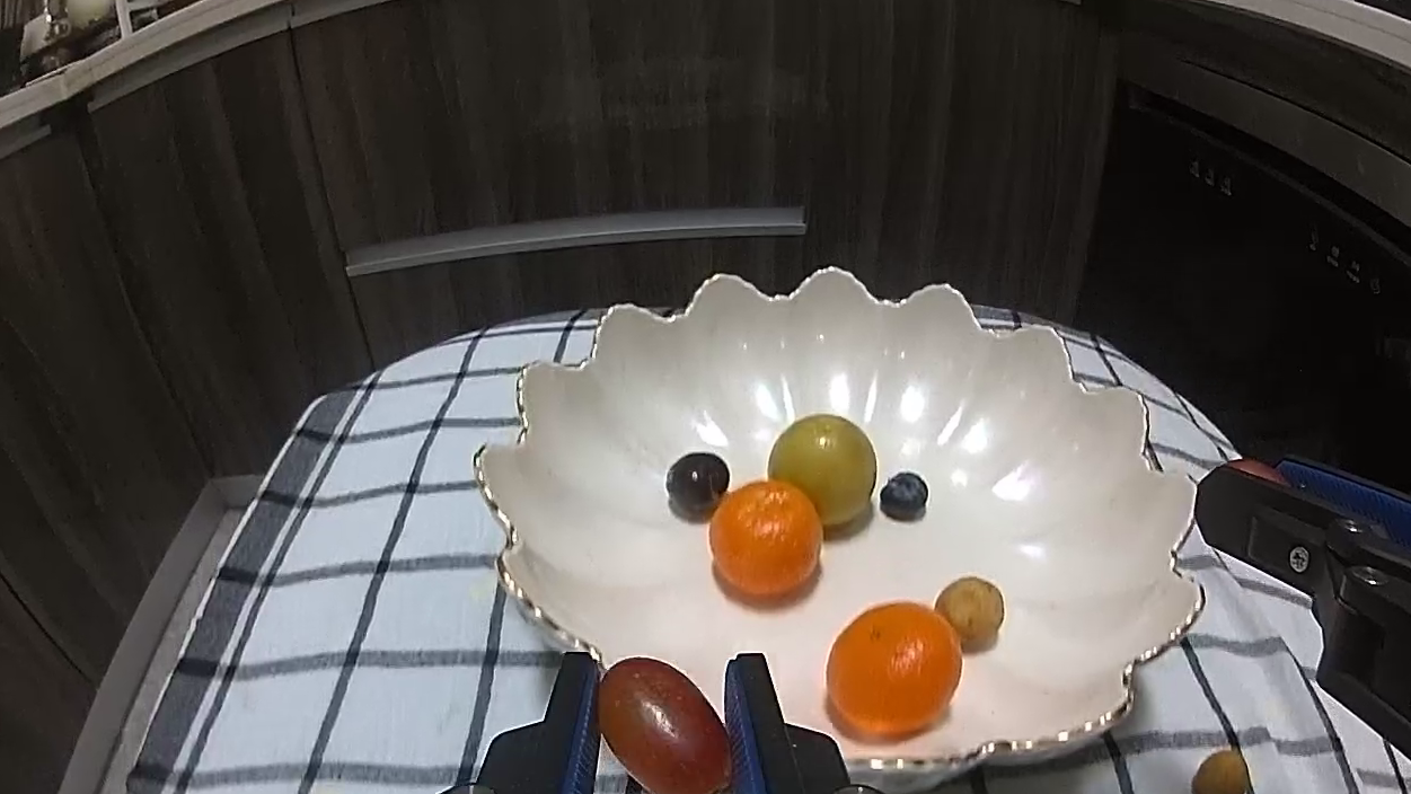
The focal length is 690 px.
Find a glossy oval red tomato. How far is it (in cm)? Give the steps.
Pixel: (666, 730)
Opposite edges: (620, 763), (707, 700)
Size in pixels = √((707 - 620)² + (763 - 700)²) = 107 px
Physical size ≈ 1.8 cm
Depth = focal length × physical size / size in pixels = 690 × 1.8 / 107 = 11.6 cm
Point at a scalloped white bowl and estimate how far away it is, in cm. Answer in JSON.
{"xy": [1066, 431], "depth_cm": 28.5}
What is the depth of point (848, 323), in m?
0.35
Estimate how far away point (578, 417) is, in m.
0.31
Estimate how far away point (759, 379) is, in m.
0.35
